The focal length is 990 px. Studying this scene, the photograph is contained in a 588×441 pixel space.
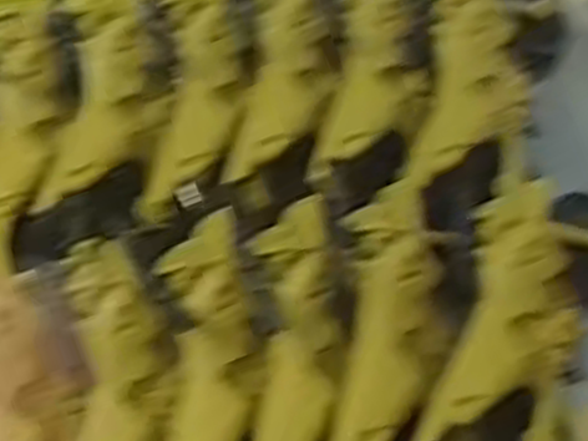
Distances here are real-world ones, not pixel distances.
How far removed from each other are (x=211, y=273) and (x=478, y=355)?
0.09m

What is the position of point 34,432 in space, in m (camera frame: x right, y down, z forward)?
(-0.081, 0.066, 0.305)

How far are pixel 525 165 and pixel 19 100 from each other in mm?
187

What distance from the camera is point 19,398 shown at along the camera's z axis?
304 millimetres

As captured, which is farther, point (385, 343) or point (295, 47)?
point (295, 47)

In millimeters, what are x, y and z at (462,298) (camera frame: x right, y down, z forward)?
(56, 26, 331)

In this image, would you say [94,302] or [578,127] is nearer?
[94,302]

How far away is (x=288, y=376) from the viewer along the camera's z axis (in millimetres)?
307

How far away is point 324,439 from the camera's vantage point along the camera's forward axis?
0.973 ft

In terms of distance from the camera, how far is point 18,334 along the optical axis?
1.007 ft

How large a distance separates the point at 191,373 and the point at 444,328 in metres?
0.08

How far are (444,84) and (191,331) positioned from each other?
0.440ft

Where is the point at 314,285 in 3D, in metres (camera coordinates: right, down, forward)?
(0.006, 0.021, 0.317)

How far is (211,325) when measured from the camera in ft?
1.04

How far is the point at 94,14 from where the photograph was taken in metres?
0.37

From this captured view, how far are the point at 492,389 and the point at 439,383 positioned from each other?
0.056 ft

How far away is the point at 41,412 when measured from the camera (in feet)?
1.01

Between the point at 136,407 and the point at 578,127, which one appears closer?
the point at 136,407

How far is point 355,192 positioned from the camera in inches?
14.56

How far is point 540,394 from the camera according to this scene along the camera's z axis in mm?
324

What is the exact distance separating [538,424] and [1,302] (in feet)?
0.57
